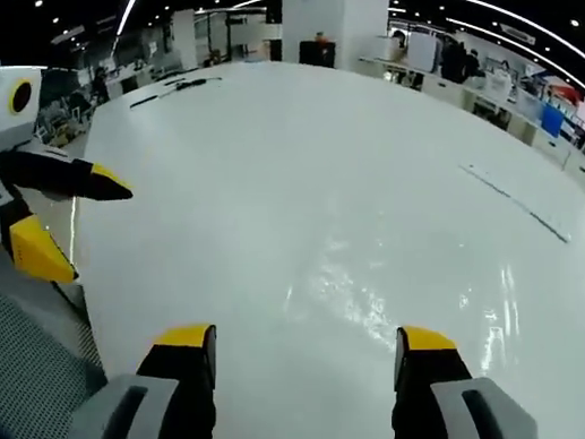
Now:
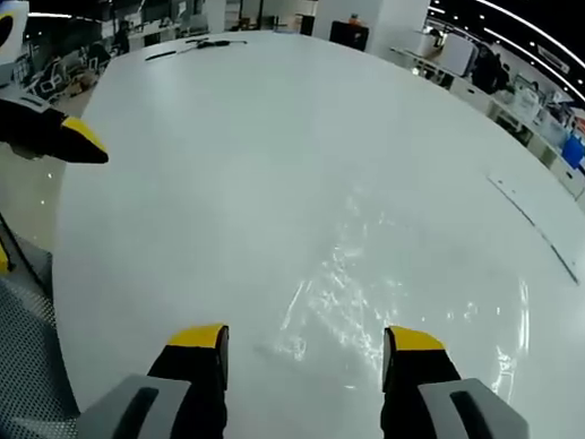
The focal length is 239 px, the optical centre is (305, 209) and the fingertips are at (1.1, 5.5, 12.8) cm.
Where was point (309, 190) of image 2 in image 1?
[297, 205]
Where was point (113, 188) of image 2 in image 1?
[128, 224]
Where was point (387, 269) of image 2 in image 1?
[376, 267]
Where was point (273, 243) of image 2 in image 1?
[272, 256]
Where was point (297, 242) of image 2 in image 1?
[292, 253]
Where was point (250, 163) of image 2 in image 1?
[242, 187]
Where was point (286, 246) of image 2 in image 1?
[284, 257]
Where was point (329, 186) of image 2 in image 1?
[314, 199]
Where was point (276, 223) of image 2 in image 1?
[272, 238]
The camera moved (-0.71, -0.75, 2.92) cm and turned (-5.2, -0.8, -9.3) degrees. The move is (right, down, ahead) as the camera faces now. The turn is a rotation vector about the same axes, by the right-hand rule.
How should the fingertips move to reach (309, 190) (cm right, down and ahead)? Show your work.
In image 1: (297, 205)
Lens distortion: small
Without the rotation = (297, 205) rotated by (5.2, 0.8, 9.3) degrees = (303, 182)
Parallax in y = 182 − 190 = -8 px, too small to triangulate
Depth by eye ≈ 23.3 cm
Right of the camera = (x − centre x) × depth / focal length = (309 − 305) × 23.3 / 239 = 0.4 cm
Down from the camera = (y − centre y) × depth / focal length = (190 − 209) × 23.3 / 239 = -1.9 cm
From the fingertips = (right, down, depth) − fingertips = (0.4, -1.9, 23.3) − (1.1, 5.5, 12.8) = (-0.7, -7.4, 10.5) cm
Would the fingertips close on that exact spot? no
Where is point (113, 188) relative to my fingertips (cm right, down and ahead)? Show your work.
In image 1: (128, 224)
Lens distortion: too large to triangulate
Depth by eye ≈ 19.6 cm
Right of the camera ≈ -20.6 cm
Down from the camera ≈ -2.3 cm
From the fingertips = (right, down, depth) − fingertips = (-20.6, -2.3, 19.6) − (1.1, 5.5, 12.8) = (-21.7, -7.8, 6.8) cm
Would the fingertips close on that exact spot? no
